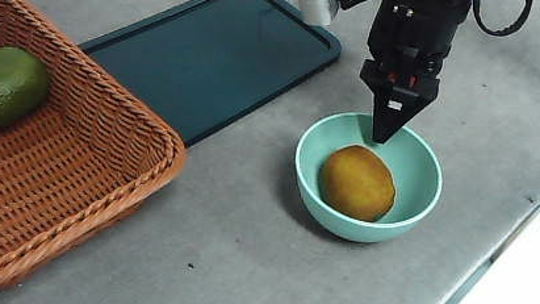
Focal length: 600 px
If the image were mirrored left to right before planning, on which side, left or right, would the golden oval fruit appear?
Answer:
left
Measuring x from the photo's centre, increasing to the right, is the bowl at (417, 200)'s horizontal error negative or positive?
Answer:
positive
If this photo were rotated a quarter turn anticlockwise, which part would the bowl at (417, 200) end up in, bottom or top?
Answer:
top
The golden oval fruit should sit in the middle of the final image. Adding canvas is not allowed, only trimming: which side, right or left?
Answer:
left
